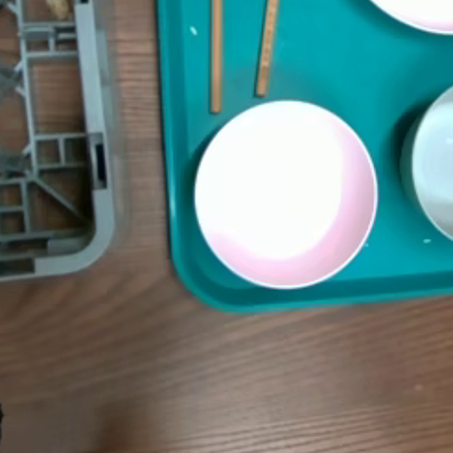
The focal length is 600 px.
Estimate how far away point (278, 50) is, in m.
0.43
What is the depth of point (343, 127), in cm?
38.9
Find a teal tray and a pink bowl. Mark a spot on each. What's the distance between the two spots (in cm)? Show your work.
Teal tray: pixel (360, 65), depth ≈ 44.0 cm
Pink bowl: pixel (286, 190), depth ≈ 41.2 cm
Difference across the image ≈ 10.7 cm
Depth difference = 44.0 - 41.2 = 2.8 cm
Total distance = √(difference across the image² + depth difference²) = √(10.7² + 2.8²) = 11.1 cm
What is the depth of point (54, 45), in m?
0.38
